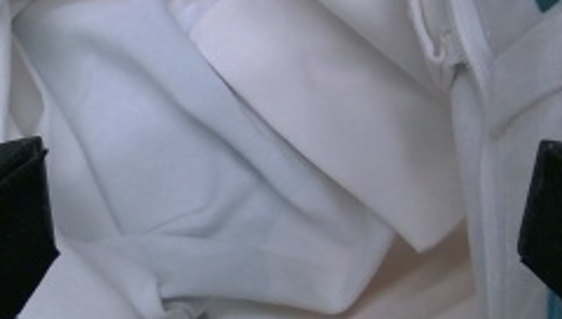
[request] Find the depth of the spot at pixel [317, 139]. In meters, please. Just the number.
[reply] 0.219
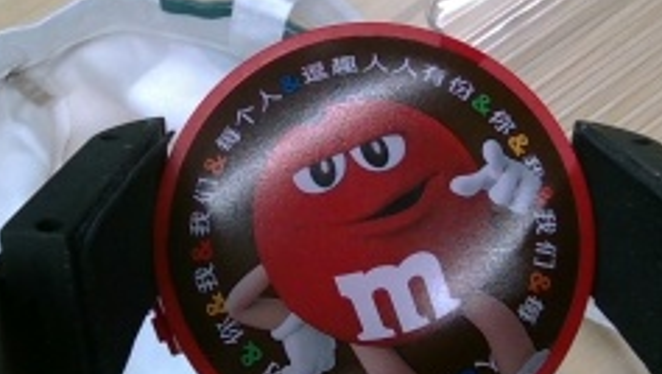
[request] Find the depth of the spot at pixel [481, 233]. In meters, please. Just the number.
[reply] 0.080
